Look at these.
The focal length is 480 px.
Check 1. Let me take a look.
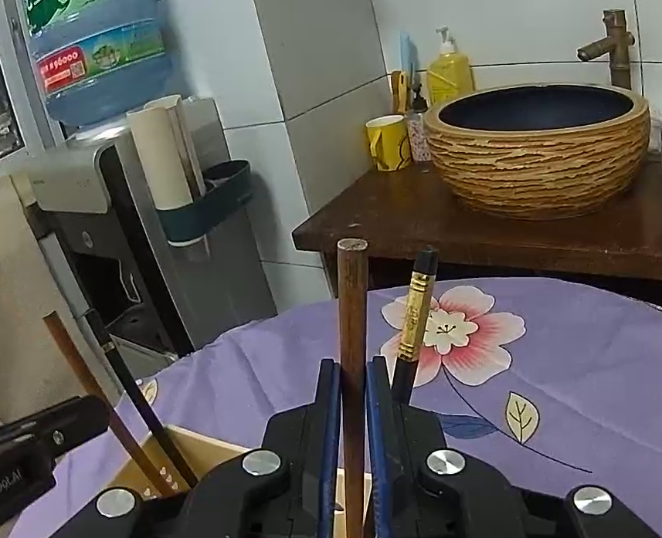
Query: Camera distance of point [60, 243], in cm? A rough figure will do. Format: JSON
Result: {"result_cm": 91}
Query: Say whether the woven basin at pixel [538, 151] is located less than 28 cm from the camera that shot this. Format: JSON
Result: {"result": false}
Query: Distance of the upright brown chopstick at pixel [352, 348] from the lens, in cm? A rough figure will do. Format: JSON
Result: {"result_cm": 12}
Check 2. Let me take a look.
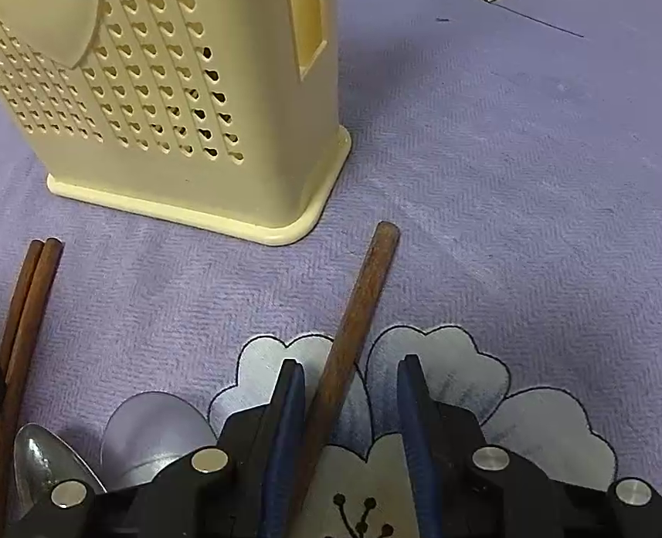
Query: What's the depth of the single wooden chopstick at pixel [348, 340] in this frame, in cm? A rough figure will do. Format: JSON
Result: {"result_cm": 13}
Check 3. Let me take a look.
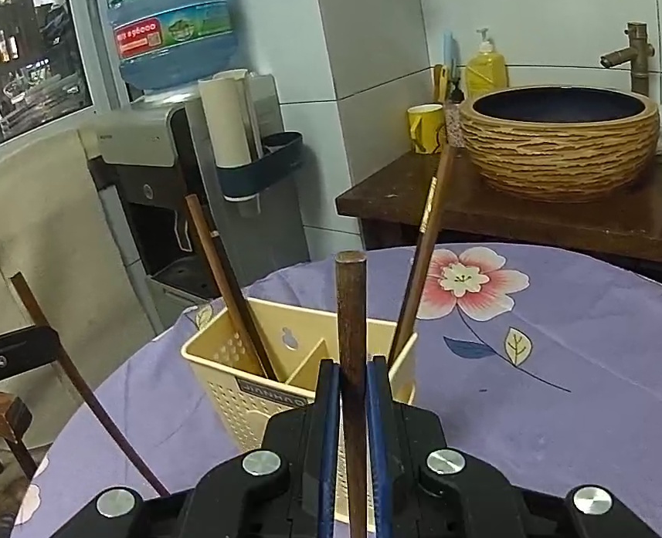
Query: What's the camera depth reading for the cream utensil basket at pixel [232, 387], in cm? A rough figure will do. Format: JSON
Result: {"result_cm": 29}
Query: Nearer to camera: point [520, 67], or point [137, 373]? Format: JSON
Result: {"result": "point [137, 373]"}
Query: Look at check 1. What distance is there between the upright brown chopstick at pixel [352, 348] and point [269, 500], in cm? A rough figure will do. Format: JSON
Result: {"result_cm": 6}
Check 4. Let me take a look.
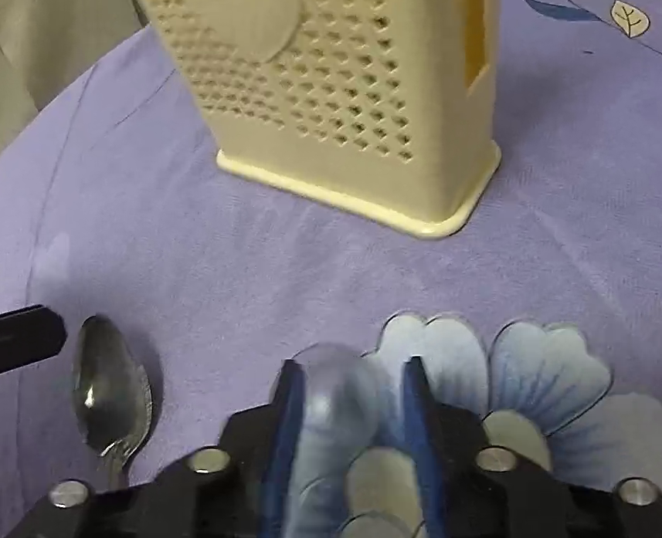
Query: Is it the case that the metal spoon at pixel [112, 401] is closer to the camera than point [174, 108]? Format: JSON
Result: {"result": true}
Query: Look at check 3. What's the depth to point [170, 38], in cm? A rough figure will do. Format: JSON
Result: {"result_cm": 80}
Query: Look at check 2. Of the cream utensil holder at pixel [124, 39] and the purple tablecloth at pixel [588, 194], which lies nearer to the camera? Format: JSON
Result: {"result": "cream utensil holder"}
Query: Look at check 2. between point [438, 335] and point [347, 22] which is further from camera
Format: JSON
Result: {"result": "point [347, 22]"}
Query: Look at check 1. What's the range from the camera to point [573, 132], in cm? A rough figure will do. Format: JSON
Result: {"result_cm": 54}
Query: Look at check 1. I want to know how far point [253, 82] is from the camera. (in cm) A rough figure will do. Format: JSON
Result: {"result_cm": 79}
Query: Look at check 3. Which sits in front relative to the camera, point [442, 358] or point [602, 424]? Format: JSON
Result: {"result": "point [602, 424]"}
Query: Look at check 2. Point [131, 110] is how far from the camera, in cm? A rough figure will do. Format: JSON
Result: {"result_cm": 13}
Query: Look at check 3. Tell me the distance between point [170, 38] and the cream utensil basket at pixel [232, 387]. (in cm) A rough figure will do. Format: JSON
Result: {"result_cm": 76}
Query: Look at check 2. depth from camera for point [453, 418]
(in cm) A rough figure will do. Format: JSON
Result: {"result_cm": 10}
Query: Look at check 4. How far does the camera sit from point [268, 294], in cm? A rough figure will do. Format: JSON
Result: {"result_cm": 18}
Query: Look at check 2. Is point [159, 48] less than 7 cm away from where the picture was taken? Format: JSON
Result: {"result": false}
